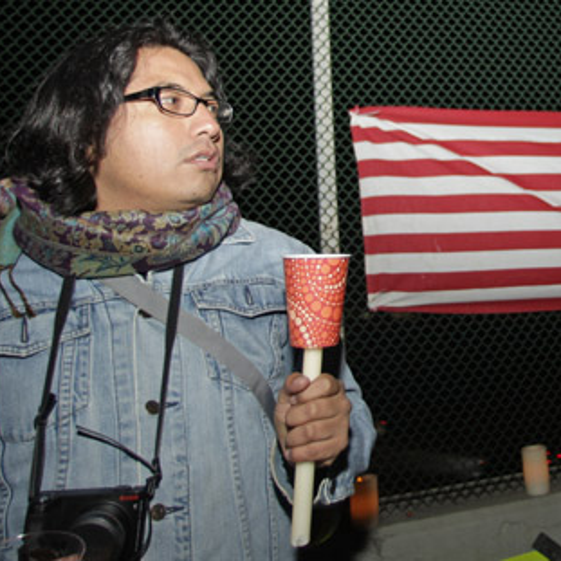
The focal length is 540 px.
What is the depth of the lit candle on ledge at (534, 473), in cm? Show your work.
Opposite edges: (534, 444), (538, 496)
True span ~ 33.1 cm
Span in pixels = sqrt((538 - 534)**2 + (496 - 444)**2) = 52 px
Distance = focal length * true span / span in pixels = 540 * 33.1 / 52 = 343.7 cm
